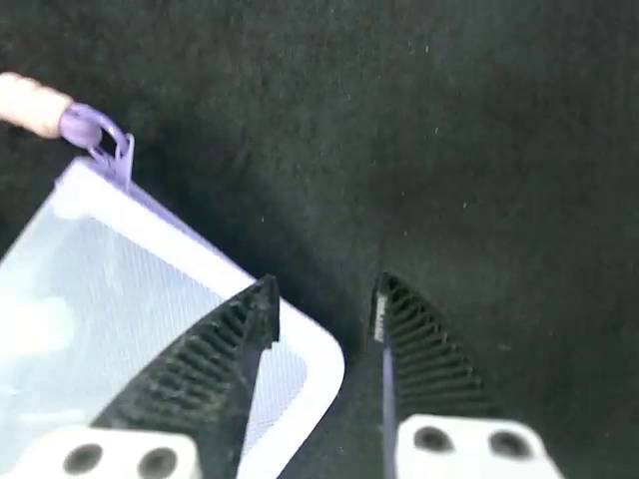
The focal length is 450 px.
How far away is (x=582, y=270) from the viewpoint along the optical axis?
180 mm

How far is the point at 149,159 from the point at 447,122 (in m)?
0.114

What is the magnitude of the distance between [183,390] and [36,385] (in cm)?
13.6

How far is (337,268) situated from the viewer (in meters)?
0.180

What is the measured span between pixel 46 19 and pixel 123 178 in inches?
2.41

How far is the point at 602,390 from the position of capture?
19.0 cm

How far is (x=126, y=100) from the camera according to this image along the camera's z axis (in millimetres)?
167

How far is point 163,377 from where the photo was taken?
0.303 ft

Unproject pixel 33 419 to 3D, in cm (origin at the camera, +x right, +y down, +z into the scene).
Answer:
(-11.9, 7.8, 19.1)

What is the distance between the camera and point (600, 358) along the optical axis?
187mm

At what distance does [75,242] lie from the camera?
0.176 meters

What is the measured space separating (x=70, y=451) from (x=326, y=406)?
119mm

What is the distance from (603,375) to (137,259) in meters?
0.197

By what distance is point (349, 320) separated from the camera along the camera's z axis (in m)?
0.184

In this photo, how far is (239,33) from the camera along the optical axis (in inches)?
6.46

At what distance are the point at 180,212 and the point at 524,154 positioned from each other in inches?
5.27

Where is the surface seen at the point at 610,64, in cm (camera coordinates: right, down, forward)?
(11.0, -6.3, 16.8)

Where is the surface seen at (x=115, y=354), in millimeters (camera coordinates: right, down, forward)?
(-82, 49, 187)
